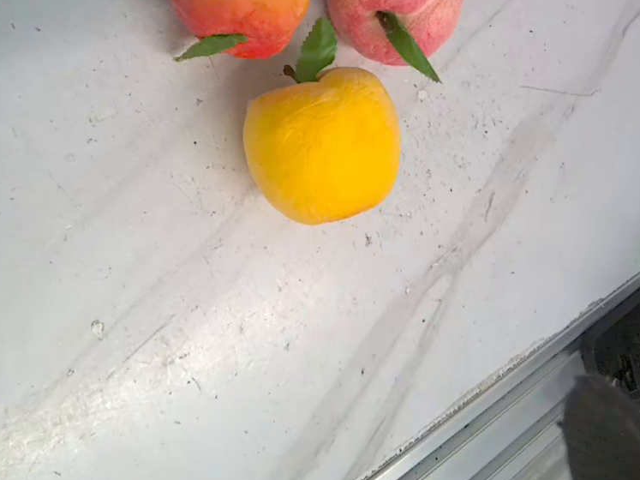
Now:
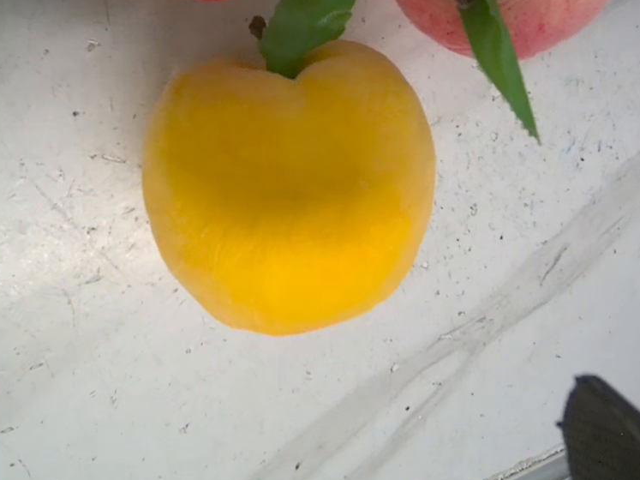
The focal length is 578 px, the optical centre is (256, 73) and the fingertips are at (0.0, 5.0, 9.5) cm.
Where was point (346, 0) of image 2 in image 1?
[333, 42]
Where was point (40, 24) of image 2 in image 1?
[172, 94]
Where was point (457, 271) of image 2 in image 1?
[430, 216]
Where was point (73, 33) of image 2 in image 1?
[189, 97]
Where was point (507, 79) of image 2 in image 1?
[423, 65]
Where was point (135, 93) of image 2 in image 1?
[224, 126]
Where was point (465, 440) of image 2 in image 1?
[468, 343]
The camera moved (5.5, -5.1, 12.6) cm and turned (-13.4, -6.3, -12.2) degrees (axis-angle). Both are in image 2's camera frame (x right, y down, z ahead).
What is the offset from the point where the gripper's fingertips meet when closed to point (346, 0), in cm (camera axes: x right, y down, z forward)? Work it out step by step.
Same point in image 1: (333, 42)
Lens distortion: small
Corrected for the turn = (333, 42) rotated by (13.4, 6.3, 12.2) degrees = (423, -74)
Disparity in x = 423 - 346 = 77 px
Pixels from centre = 423 - 256 = 167 px
Depth = (focal length * move right - pixels from centre * move ahead) / disparity = (578 * 5.5 - 167 * 12.6) / 77 = (3179 - 2104.2) / 77 = 1074.8 / 77 = 14.0 cm
Right of the camera = (x - centre x) * depth / focal length = (346 - 256) * 14.0 / 578 = 2.2 cm
Down from the camera = (y - centre y) * depth / focal length = (0 - 73) * 14.0 / 578 = -1.8 cm
Offset = (right, down, depth) - fingertips = (2.2, -1.8, 14.0) - (0.0, 5.0, 9.5) = (2.2, -6.8, 4.5) cm
Is that point where the fingertips would close? no
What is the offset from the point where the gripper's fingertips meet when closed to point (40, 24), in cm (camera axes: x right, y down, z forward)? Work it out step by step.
Same point in image 1: (172, 94)
Lens distortion: small
Corrected for the turn = (172, 94) rotated by (13.4, 6.3, 12.2) degrees = (247, -53)
Disparity in x = 247 - 40 = 207 px
Pixels from centre = 247 - 256 = -9 px
Depth = (focal length * move right - pixels from centre * move ahead) / disparity = (578 * 5.5 - (-9) * 12.6) / 207 = (3179 - (-113.4)) / 207 = 3292.4 / 207 = 15.9 cm
Right of the camera = (x - centre x) * depth / focal length = (40 - 256) * 15.9 / 578 = -5.9 cm
Down from the camera = (y - centre y) * depth / focal length = (24 - 73) * 15.9 / 578 = -1.3 cm
Offset = (right, down, depth) - fingertips = (-5.9, -1.3, 15.9) - (0.0, 5.0, 9.5) = (-5.9, -6.3, 6.4) cm
Is that point where the fingertips would close? no
